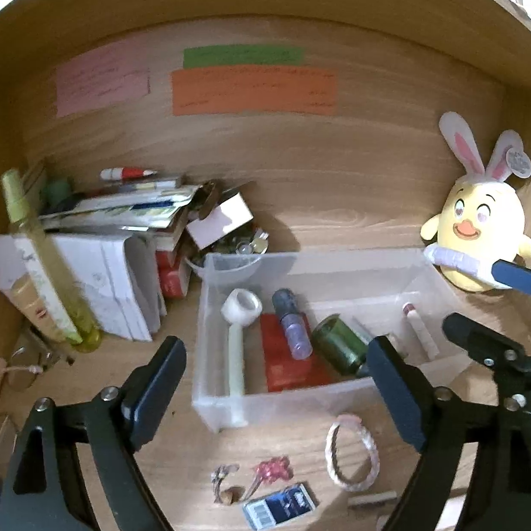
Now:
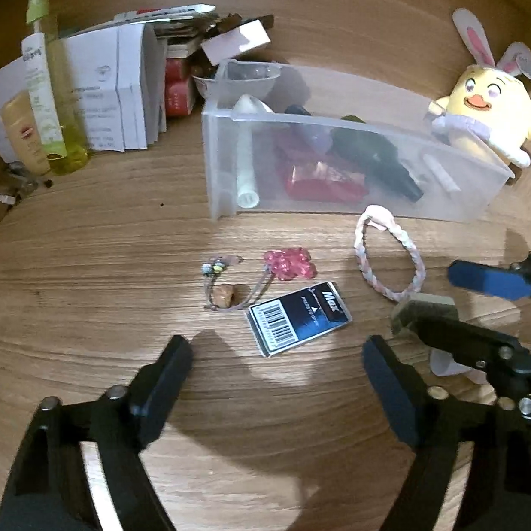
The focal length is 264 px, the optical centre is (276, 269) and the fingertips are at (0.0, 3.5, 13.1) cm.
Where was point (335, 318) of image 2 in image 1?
[301, 511]
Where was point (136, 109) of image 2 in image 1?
[136, 314]
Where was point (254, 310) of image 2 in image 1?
[247, 506]
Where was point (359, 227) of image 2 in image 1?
[330, 434]
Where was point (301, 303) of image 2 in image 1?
[279, 501]
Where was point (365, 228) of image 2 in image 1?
[334, 435]
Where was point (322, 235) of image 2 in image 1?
[299, 442]
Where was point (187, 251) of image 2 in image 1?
[197, 458]
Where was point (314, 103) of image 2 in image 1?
[299, 283]
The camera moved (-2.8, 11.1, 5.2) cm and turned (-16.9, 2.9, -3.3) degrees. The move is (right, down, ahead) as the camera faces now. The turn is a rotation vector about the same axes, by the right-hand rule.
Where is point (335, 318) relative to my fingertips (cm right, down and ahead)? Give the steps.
Match in image 1: (301, 511)
Lens distortion: too large to triangulate
Depth by eye ≈ 13.4 cm
Right of the camera = (x - centre x) · depth / focal length = (335 - 276) · 13.4 / 264 = 3.0 cm
Down from the camera = (y - centre y) · depth / focal length = (318 - 269) · 13.4 / 264 = 2.5 cm
Offset = (right, down, depth) - fingertips = (3.0, 2.5, 13.4) - (0.0, 3.5, 13.1) = (3.0, -1.0, 0.3) cm
Would closing now pinch that exact spot? maybe
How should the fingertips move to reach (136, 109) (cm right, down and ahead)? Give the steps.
Match in image 1: (136, 314)
Lens distortion: too large to triangulate
Depth by eye ≈ 18.1 cm
Right of the camera ≈ -12.6 cm
Down from the camera ≈ -14.4 cm
Offset = (right, down, depth) - fingertips = (-12.6, -14.4, 18.1) - (0.0, 3.5, 13.1) = (-12.6, -17.9, 5.0) cm
Would closing now pinch that exact spot? no
